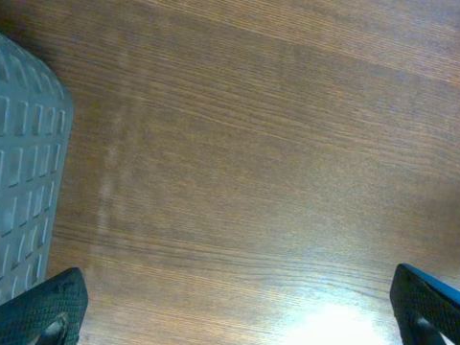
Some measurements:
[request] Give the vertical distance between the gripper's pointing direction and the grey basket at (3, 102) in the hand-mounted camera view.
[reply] up by 2.5 centimetres
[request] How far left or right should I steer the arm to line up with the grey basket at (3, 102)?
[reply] left by 15.6 centimetres
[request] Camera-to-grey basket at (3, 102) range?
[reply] 20.2 centimetres
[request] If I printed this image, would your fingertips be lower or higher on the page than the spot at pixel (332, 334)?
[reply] higher
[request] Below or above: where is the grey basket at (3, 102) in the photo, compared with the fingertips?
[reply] above
